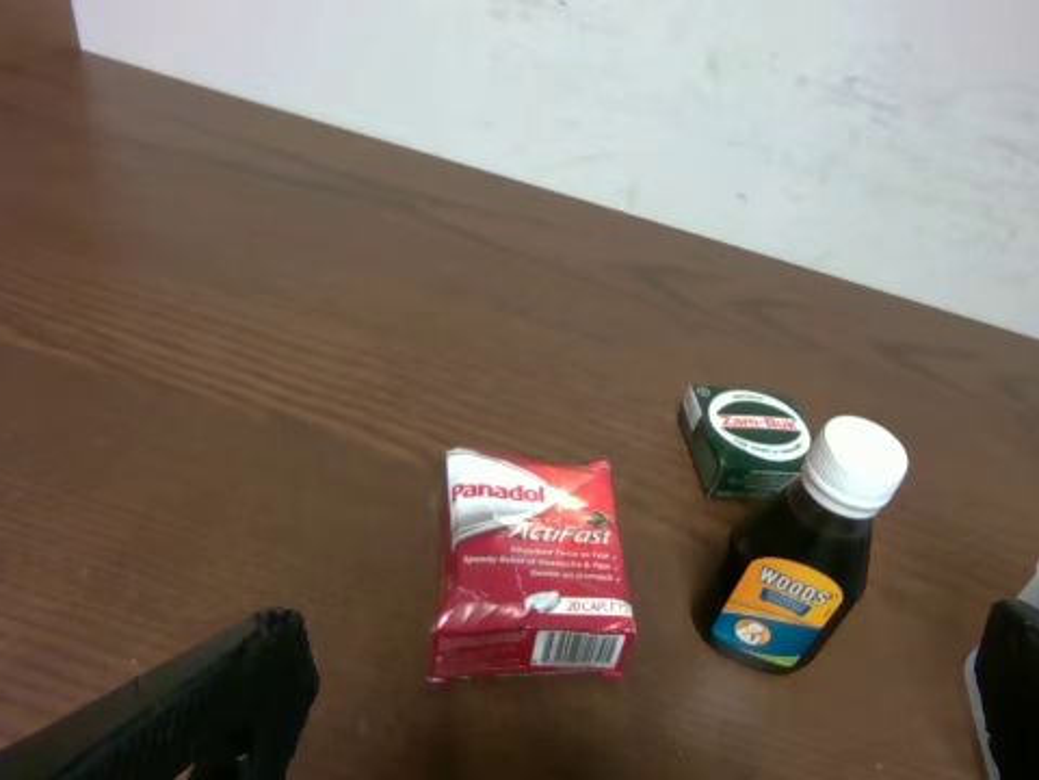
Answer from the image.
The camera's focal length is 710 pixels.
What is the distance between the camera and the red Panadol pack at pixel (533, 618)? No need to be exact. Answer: 24 cm.
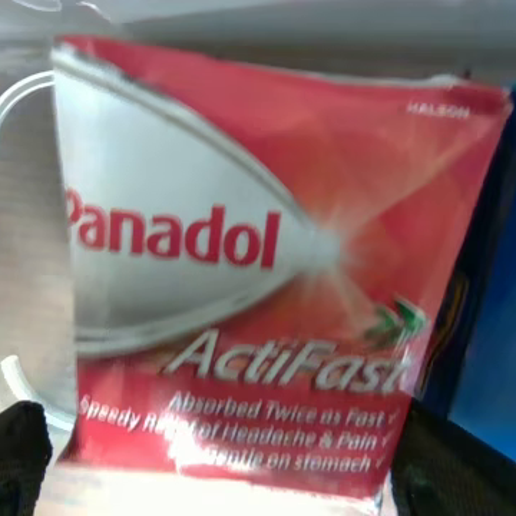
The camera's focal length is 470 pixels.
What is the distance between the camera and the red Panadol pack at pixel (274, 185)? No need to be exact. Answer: 7 cm.
